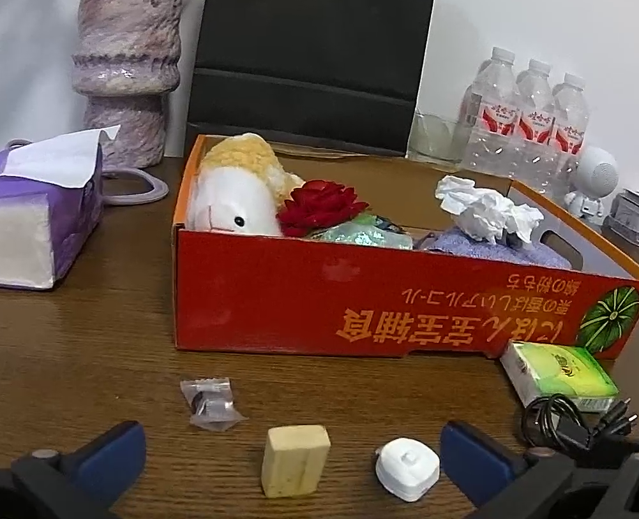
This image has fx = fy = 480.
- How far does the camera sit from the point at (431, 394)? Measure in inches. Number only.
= 9.8
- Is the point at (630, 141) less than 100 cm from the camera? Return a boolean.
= true
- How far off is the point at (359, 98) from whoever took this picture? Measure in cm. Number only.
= 52.2
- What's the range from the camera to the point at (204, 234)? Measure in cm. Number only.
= 21.5
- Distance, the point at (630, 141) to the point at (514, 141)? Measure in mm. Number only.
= 278
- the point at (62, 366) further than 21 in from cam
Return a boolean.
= false
